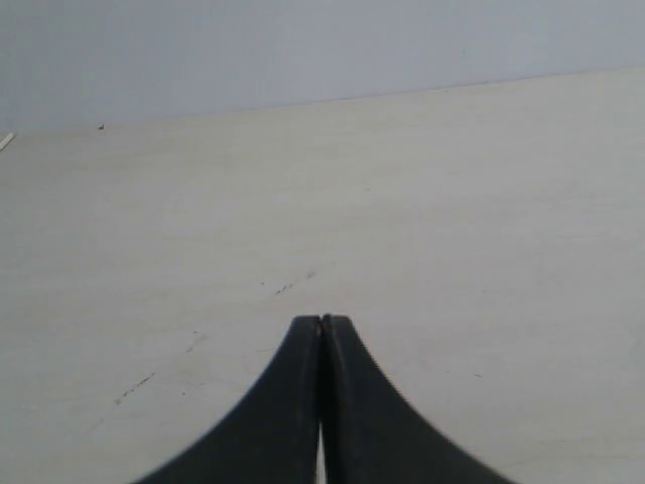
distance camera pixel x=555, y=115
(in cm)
56.8 centimeters.
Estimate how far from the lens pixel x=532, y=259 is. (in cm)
38.1 centimeters.
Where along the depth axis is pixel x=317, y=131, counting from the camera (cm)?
59.7 centimeters.
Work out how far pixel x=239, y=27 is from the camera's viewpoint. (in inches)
23.6 inches.
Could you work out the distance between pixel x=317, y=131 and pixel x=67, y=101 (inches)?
13.0 inches.
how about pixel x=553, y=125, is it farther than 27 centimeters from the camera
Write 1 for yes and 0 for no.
1
